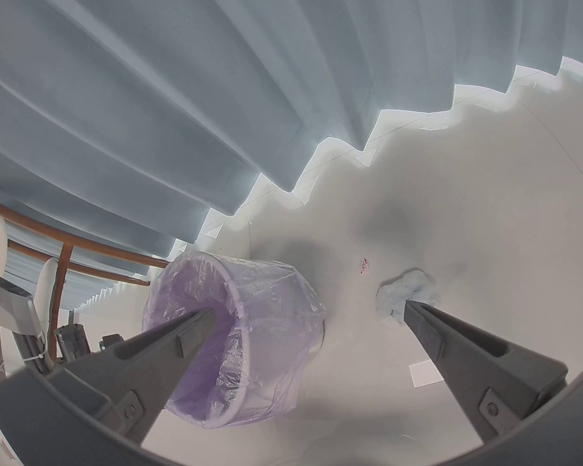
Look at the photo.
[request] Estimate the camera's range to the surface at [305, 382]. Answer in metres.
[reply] 0.376 metres
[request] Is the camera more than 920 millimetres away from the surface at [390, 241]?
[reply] no
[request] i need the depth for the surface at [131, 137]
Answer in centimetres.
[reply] 32.5 centimetres
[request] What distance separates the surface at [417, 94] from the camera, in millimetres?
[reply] 328 millimetres
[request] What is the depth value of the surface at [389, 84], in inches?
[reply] 13.4 inches
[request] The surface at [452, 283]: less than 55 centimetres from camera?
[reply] yes
